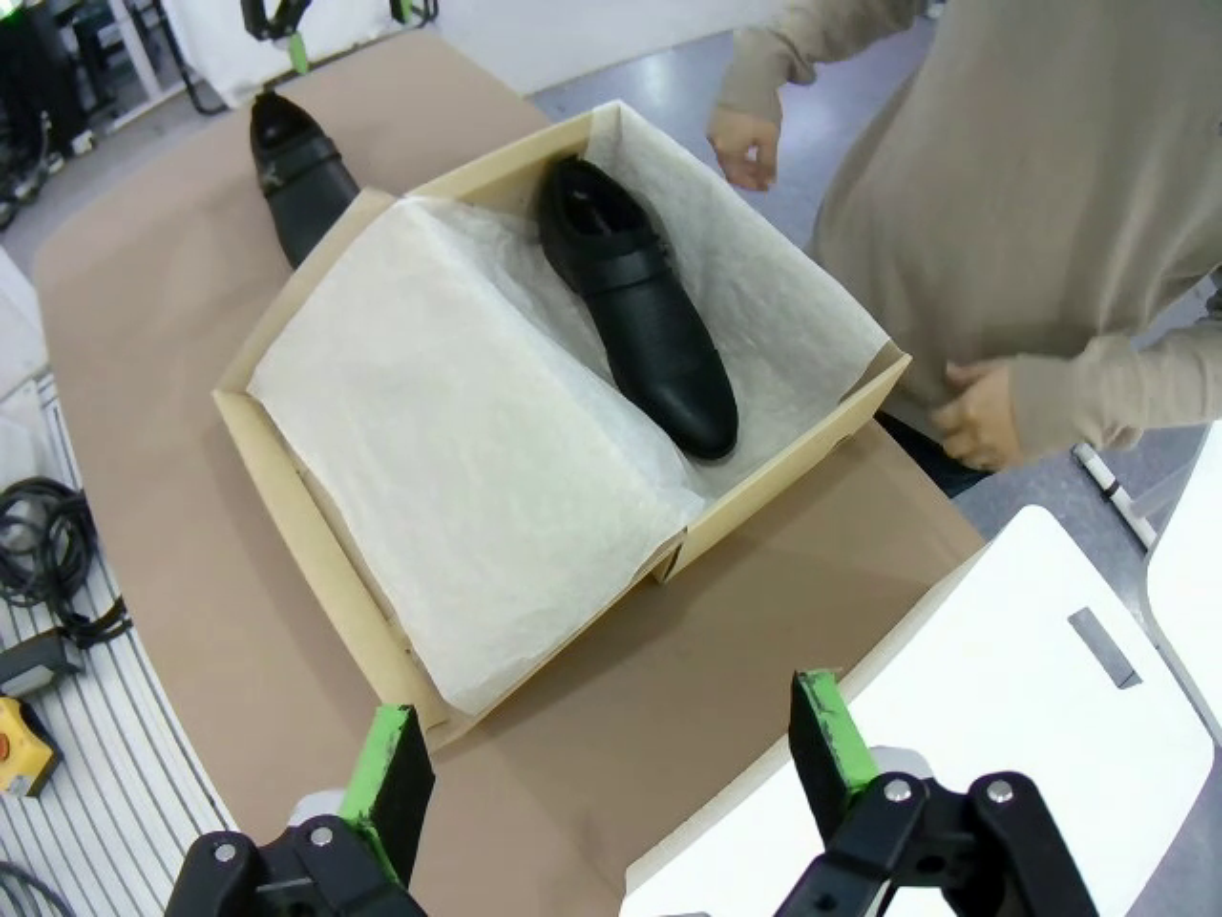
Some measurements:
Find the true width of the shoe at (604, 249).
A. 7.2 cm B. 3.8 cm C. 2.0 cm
A
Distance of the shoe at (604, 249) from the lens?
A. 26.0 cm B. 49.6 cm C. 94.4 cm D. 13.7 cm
B
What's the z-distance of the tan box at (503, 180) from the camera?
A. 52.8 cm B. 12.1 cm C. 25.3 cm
A
